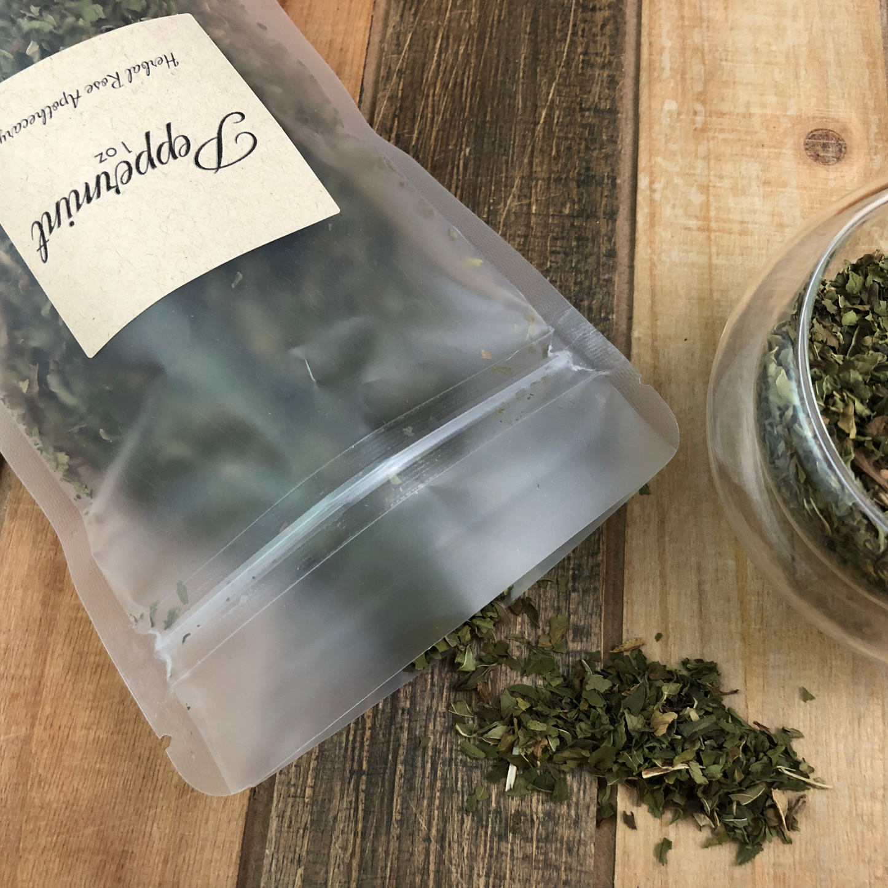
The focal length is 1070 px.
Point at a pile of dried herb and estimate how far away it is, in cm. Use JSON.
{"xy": [622, 732], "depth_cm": 26.0}
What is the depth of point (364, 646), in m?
0.253
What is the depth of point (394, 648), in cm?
25.4
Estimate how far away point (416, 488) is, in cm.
24.9
